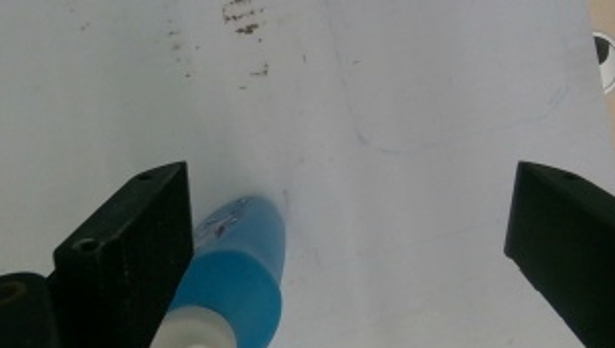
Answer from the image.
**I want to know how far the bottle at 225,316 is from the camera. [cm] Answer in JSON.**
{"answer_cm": 15.5}

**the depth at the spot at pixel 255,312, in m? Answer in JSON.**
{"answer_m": 0.169}

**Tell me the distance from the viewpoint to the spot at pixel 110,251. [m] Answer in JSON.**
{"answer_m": 0.068}

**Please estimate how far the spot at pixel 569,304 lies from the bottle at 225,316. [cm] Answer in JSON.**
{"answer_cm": 10.9}

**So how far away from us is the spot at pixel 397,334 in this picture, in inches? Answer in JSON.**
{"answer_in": 13.8}

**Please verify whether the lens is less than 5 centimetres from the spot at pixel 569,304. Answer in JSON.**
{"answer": false}

